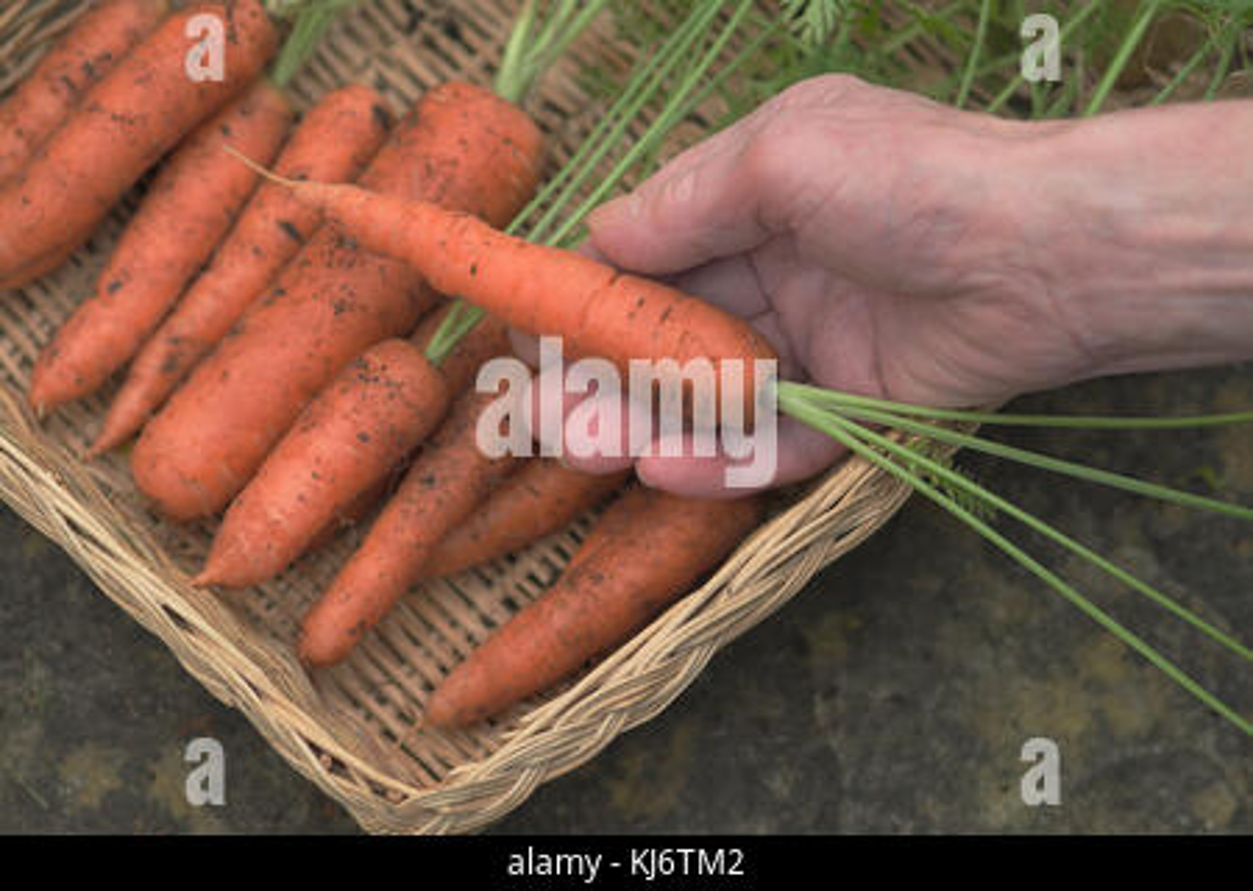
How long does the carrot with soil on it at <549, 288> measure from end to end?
Around 15.5 centimeters.
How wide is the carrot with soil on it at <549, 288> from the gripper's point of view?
Around 2.6 centimeters.
